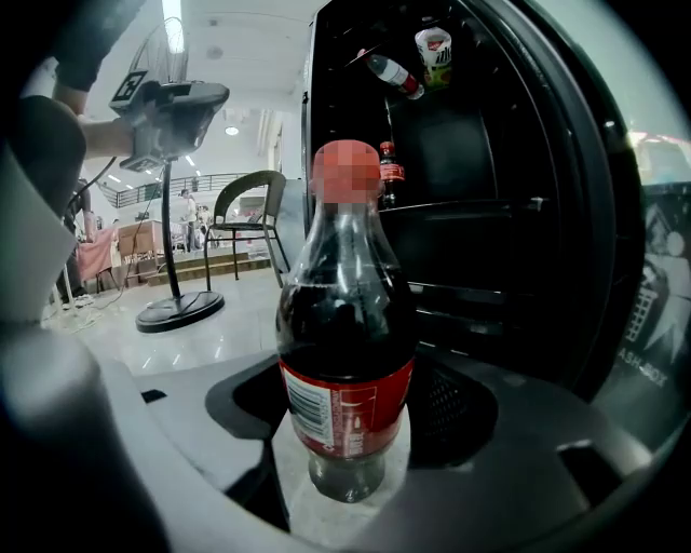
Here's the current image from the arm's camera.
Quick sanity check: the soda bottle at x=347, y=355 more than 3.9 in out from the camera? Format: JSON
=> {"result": false}
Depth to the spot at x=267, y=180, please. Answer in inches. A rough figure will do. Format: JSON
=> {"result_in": 31}
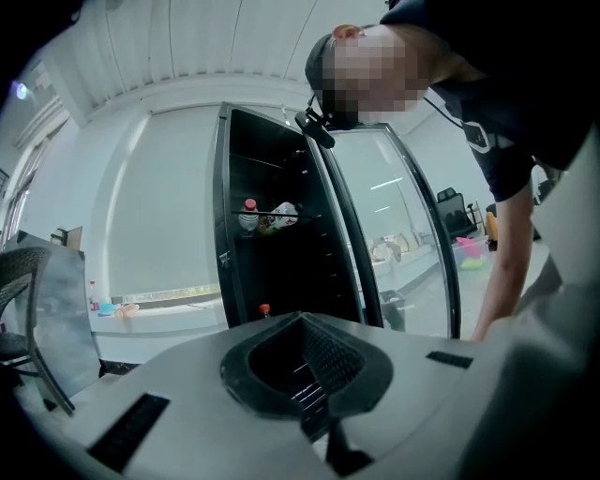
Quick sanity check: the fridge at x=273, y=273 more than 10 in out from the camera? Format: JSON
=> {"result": true}
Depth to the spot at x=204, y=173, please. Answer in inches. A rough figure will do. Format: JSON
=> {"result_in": 40}
